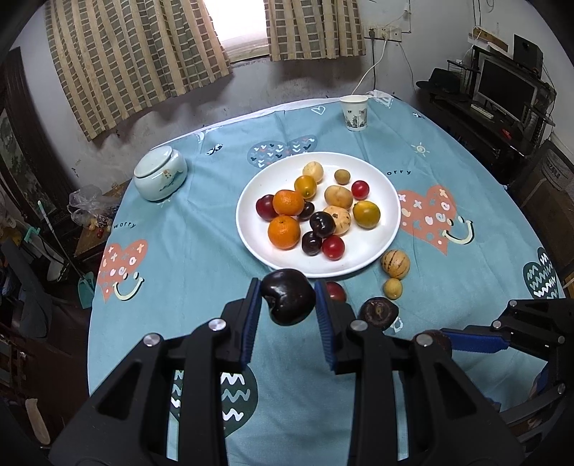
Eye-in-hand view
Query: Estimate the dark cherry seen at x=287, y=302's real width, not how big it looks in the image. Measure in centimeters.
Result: approx. 2.6 centimeters
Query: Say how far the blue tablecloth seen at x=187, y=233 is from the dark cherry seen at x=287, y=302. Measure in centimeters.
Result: approx. 31.7 centimeters
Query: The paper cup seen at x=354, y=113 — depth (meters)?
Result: approx. 0.461 meters
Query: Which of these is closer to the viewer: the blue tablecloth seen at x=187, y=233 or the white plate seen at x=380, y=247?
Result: the white plate
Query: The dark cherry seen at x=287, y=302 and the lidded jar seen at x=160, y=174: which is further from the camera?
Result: the lidded jar
